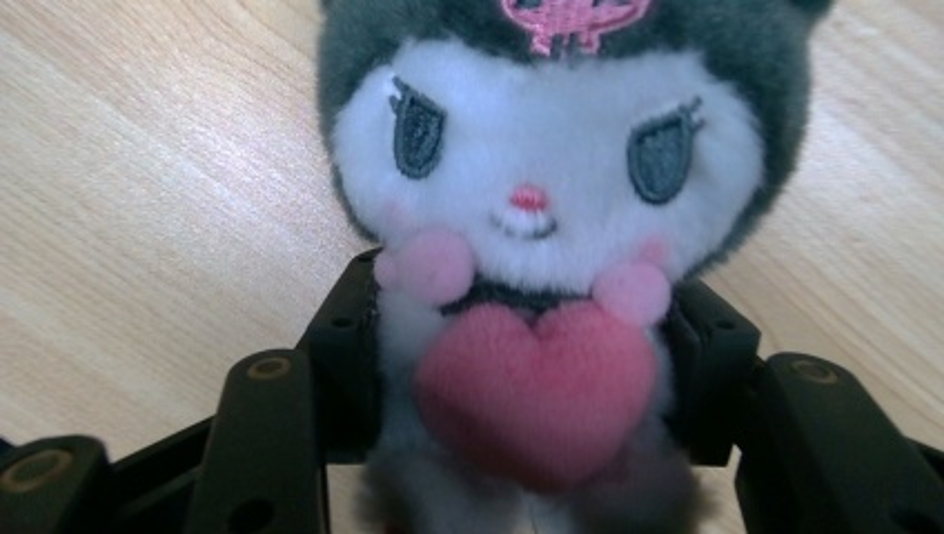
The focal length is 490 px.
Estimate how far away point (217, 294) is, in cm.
11.7
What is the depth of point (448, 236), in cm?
7.0
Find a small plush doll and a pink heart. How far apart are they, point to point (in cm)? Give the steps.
Small plush doll: at (564, 134), depth ~ 6.5 cm
Pink heart: at (533, 394), depth ~ 6.8 cm
Offset across the image ~ 3.6 cm
Depth offset = 6.8 - 6.5 = 0.3 cm
Straight-line distance = sqrt(offset across the image**2 + depth offset**2) = sqrt(3.6**2 + 0.3**2) = 3.6 cm
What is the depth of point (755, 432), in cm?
6.8
